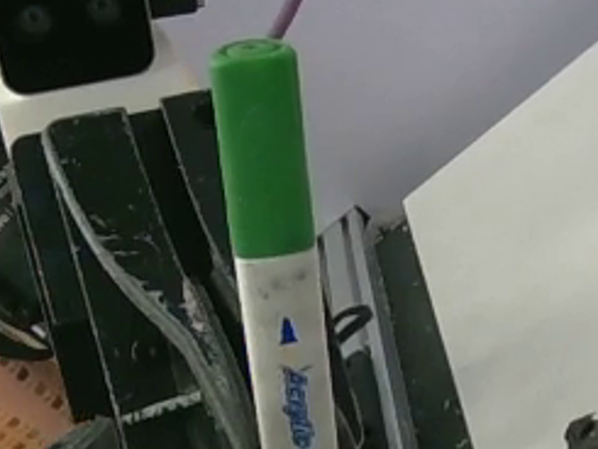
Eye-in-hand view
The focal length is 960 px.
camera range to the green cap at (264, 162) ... 139 millimetres
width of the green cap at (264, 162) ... 12 millimetres
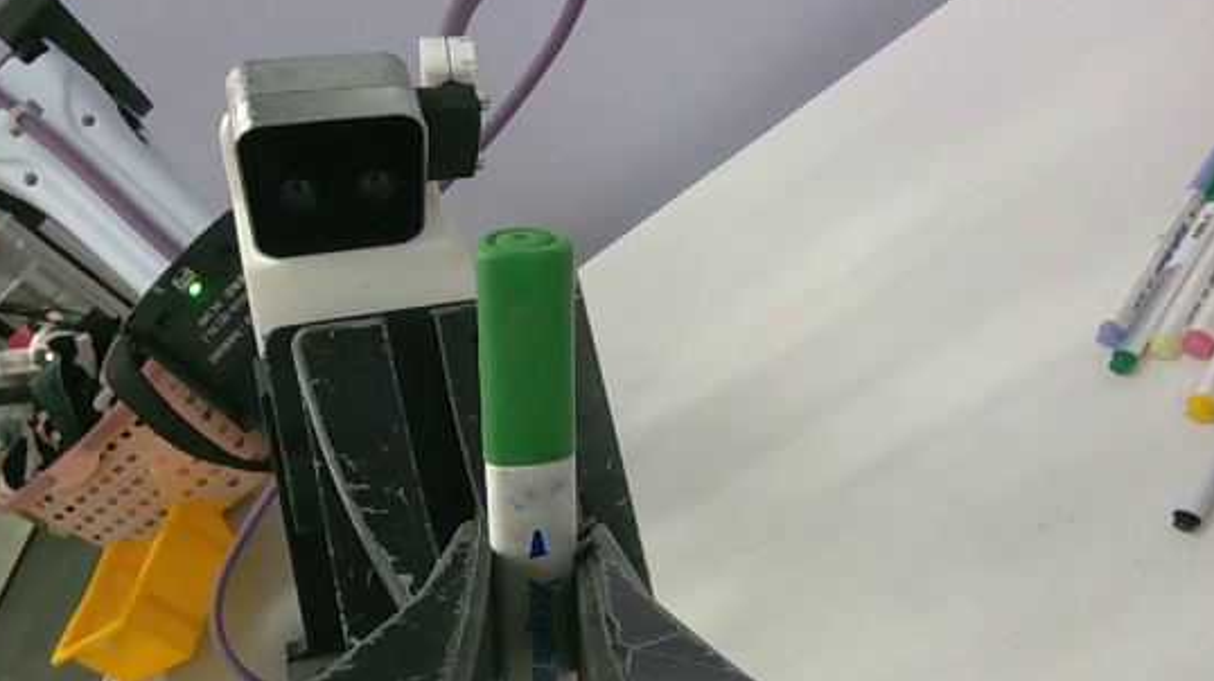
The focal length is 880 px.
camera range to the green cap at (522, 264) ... 110 millimetres
